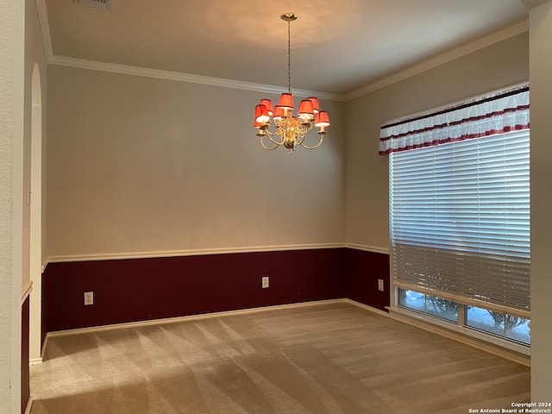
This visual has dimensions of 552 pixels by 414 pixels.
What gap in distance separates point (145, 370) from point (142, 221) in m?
1.67

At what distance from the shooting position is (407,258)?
4270 mm

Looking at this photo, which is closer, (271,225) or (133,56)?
(133,56)

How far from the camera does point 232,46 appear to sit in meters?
3.56

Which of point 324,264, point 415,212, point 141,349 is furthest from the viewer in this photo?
point 324,264

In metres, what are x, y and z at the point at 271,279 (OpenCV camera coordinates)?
(-0.06, 0.90, 4.84)

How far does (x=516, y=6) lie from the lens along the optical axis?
2832mm

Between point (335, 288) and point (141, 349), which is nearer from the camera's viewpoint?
point (141, 349)

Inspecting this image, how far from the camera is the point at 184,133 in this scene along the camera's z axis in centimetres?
437

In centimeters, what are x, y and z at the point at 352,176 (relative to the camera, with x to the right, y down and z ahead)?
(100, -40, 518)

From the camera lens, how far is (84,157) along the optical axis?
3.96 meters

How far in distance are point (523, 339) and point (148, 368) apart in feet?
9.94

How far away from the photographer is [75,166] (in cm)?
393

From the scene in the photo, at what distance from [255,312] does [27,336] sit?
8.59 feet

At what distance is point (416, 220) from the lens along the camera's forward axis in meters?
4.17

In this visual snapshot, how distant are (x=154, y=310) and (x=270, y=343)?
141cm

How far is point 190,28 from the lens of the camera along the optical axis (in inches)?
125

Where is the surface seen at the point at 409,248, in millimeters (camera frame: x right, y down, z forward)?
(1439, 452, 4250)

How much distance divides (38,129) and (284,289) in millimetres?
3132

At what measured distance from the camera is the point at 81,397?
8.57ft

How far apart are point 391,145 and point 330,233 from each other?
4.74 feet

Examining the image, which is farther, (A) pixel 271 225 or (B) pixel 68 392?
(A) pixel 271 225

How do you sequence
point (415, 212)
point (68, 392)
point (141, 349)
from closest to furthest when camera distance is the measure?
1. point (68, 392)
2. point (141, 349)
3. point (415, 212)
